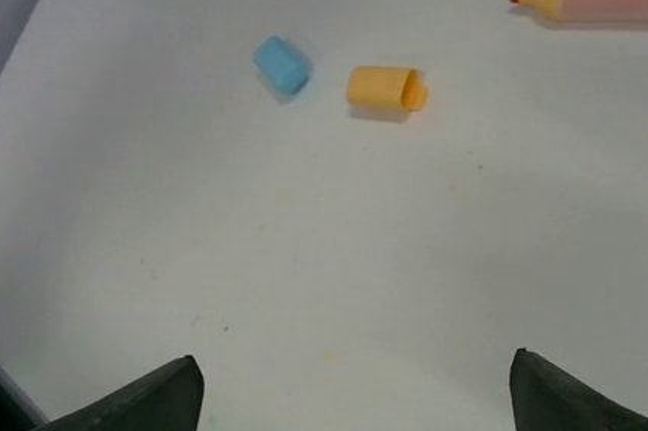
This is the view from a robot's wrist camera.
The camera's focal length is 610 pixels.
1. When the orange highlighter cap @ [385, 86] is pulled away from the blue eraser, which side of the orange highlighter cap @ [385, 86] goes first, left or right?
Right
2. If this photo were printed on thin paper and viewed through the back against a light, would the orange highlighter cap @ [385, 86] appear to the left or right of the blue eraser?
Left
